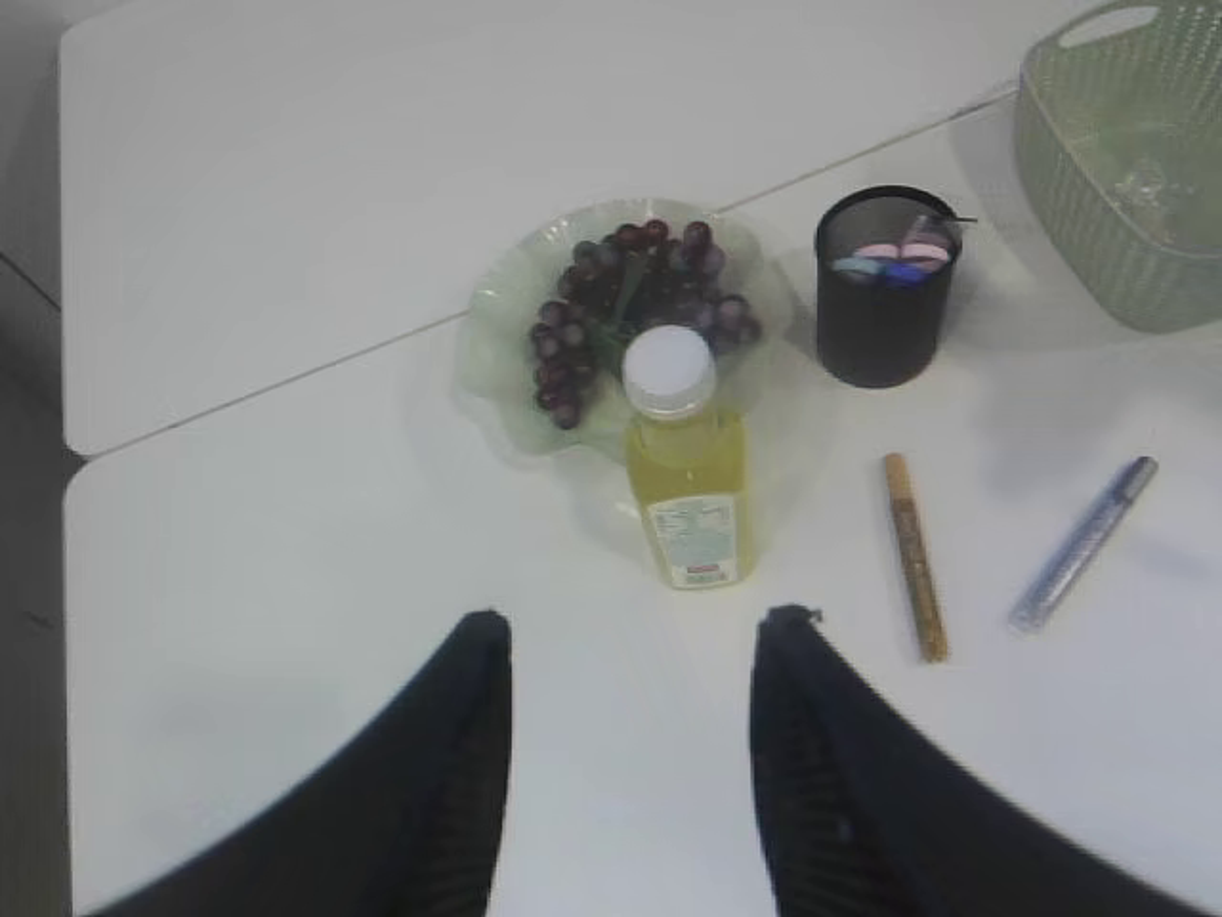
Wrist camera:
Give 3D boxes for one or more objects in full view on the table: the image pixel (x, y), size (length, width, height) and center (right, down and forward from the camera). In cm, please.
yellow bottle with white cap: [684, 449]; [5.6, 4.8, 20.2]; [4.3, 1.4, 49.1] cm
black mesh pen holder: [883, 331]; [8.2, 7.7, 10.8]; [16.9, -10.5, 58.8] cm

